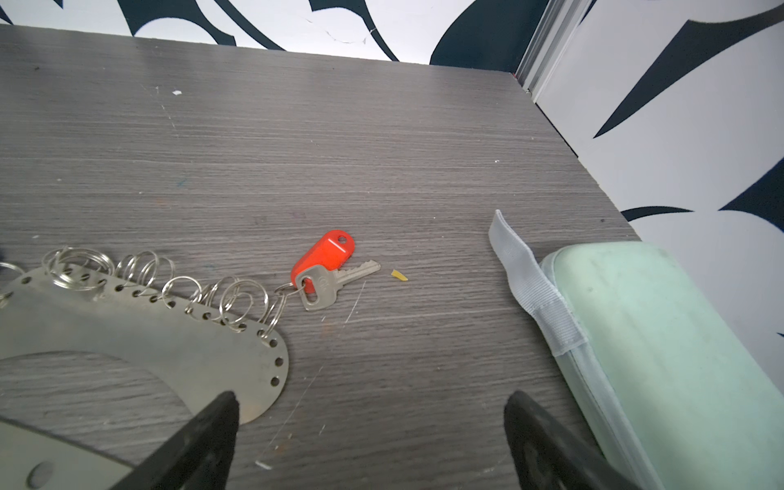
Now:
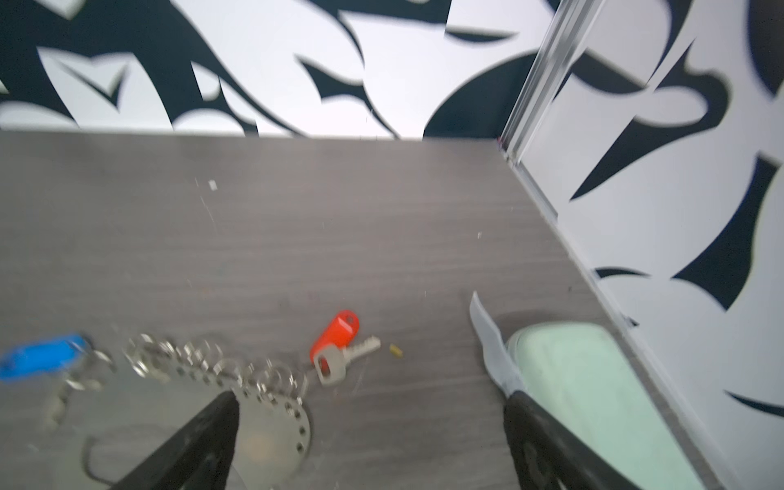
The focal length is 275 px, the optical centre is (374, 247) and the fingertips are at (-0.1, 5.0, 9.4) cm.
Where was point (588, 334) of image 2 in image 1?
[646, 250]
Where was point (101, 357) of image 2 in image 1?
[11, 269]
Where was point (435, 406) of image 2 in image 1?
[449, 338]
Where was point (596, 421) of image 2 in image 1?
[666, 345]
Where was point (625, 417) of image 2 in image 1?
[703, 342]
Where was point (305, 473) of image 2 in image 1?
[281, 412]
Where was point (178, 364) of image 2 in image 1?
[116, 281]
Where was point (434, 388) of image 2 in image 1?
[447, 318]
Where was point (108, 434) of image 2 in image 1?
[14, 362]
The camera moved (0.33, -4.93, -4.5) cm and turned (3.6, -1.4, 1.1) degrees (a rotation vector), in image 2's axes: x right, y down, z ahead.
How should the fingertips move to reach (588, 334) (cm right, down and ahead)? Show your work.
In image 1: (646, 250)
Lens distortion: small
Without the rotation = (646, 250) rotated by (-3.6, 1.4, -1.1) degrees = (660, 262)
Parallax in x = 660 − 588 = 72 px
Pixels from centre = 660 − 374 = 286 px
Depth = (focal length × move right − pixels from centre × move ahead) / parallax = (275 × 0.33 − 286 × (-4.5)) / 72 = (90.75 − (-1287)) / 72 = 1377.75 / 72 = 19.1 cm
Right of the camera ≈ 15.0 cm
Down from the camera ≈ 5.7 cm
Offset = (right, down, depth) − fingertips = (15.0, 5.7, 19.1) − (-0.1, 5.0, 9.4) = (15.1, 0.7, 9.7) cm
Is that point where the fingertips would close? no
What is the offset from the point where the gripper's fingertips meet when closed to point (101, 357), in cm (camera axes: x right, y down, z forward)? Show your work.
In image 1: (11, 269)
Lens distortion: small
Without the rotation = (11, 269) rotated by (-3.6, 1.4, -1.1) degrees = (27, 292)
Parallax in x = 27 − 101 = -74 px
Pixels from centre = 27 − 374 = -347 px
Depth = (focal length × move right − pixels from centre × move ahead) / parallax = (275 × 0.33 − (-347) × (-4.5)) / (-74) = (90.75 − 1561.5) / (-74) = -1470.75 / (-74) = 19.9 cm
Right of the camera ≈ -19.8 cm
Down from the camera ≈ 7.4 cm
Offset = (right, down, depth) − fingertips = (-19.8, 7.4, 19.9) − (-0.1, 5.0, 9.4) = (-19.7, 2.4, 10.5) cm
Is that point where the fingertips would close? no
